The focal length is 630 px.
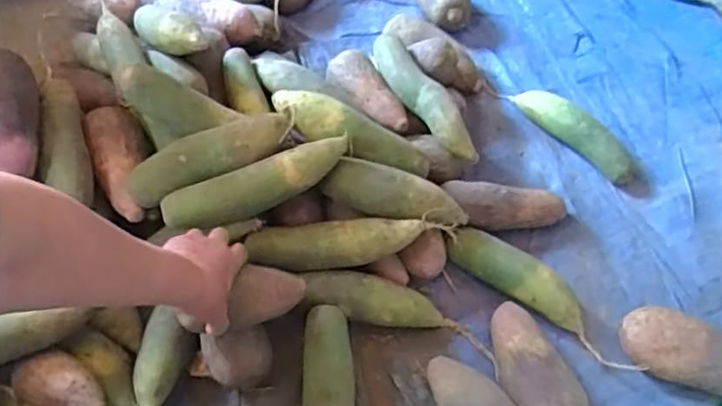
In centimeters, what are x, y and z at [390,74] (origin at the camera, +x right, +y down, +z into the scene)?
(4.0, -17.3, 85.1)

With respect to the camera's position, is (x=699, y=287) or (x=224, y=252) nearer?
(x=224, y=252)

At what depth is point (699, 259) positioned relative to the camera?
31.91 inches

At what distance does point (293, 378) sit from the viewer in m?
0.713

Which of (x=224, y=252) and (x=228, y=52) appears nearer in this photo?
(x=224, y=252)

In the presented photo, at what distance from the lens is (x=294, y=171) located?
71.1cm

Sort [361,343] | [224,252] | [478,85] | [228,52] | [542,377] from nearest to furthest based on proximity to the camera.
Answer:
[224,252]
[542,377]
[361,343]
[228,52]
[478,85]

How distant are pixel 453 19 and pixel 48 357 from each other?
2.380 ft

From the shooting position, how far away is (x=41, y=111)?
2.295 feet

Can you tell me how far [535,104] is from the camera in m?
0.913

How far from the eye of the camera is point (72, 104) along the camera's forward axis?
724mm

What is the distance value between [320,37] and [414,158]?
0.323 meters

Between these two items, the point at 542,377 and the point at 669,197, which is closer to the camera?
the point at 542,377

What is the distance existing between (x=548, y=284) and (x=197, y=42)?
512mm

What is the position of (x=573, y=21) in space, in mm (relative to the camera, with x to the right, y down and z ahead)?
(352, -301, 1043)

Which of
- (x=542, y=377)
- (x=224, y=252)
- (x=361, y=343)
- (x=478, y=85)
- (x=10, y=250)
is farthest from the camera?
(x=478, y=85)

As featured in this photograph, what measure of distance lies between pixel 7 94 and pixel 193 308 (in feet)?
1.037

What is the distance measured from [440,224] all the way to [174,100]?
0.341 m

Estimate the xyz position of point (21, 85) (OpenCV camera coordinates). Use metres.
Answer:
(-0.354, -0.122, 0.664)

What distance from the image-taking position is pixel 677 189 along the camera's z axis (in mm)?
868

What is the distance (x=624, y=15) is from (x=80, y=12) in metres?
0.851

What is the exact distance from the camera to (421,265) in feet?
2.551

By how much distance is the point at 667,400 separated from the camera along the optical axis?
0.727m
